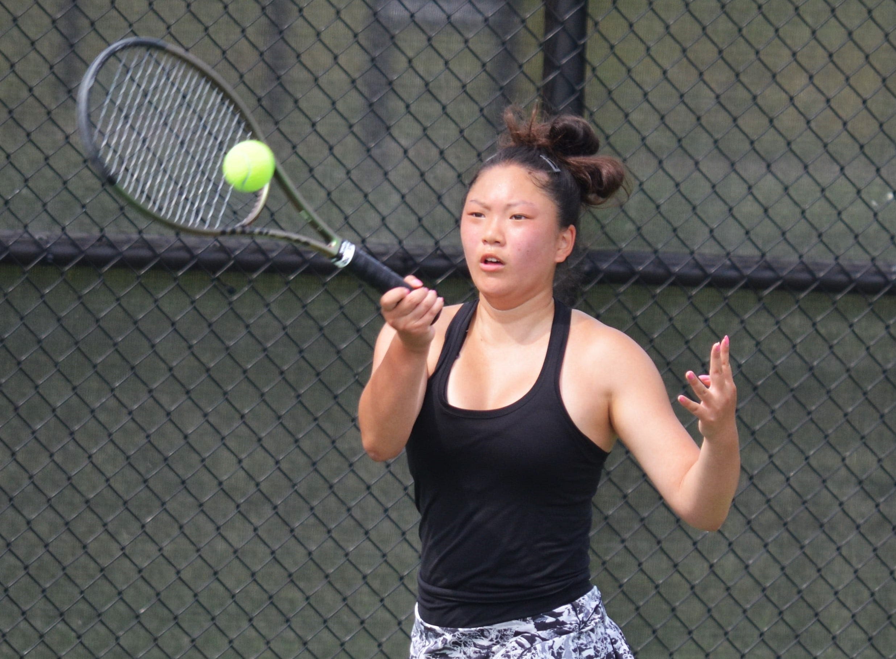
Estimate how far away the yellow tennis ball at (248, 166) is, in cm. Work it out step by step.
Edges: (222, 166), (275, 166)
True size ≈ 7.2 cm
Size in pixels = 275 - 222 = 53 px
Focal length ≈ 10190 px
Distance = focal length · true size / size in pixels = 10190 · 7.2 / 53 = 1384.3 cm
